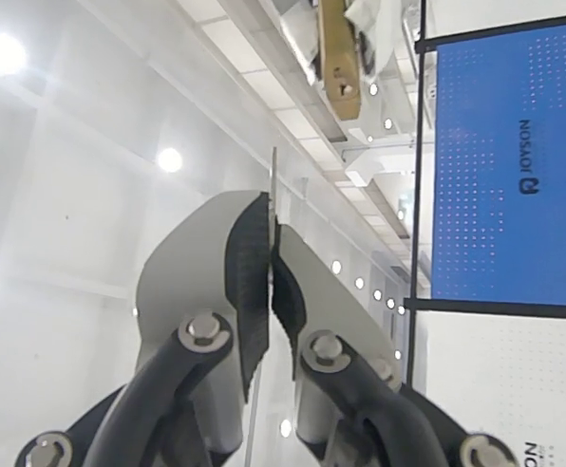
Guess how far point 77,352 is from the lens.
That's 5.171 m.
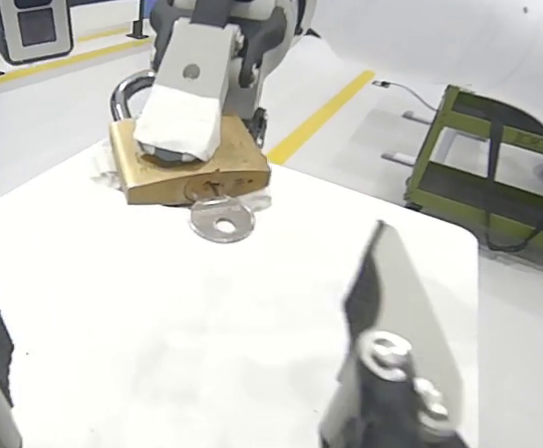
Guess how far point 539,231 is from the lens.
That's 1.902 m.
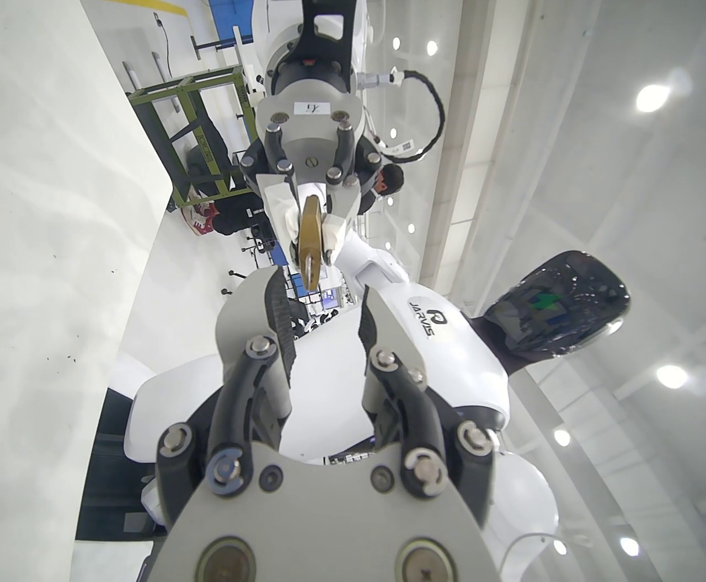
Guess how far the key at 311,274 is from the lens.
That's 0.147 m.
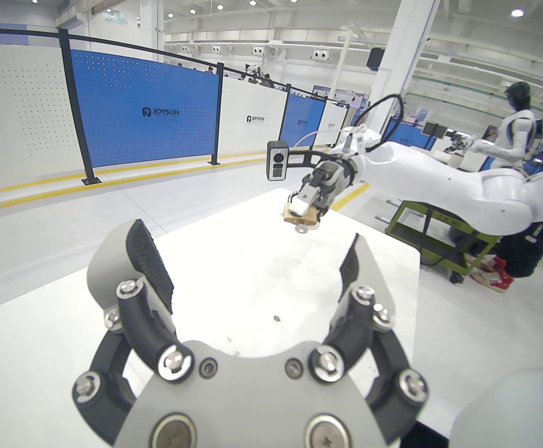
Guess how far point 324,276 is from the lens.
That's 0.506 m.
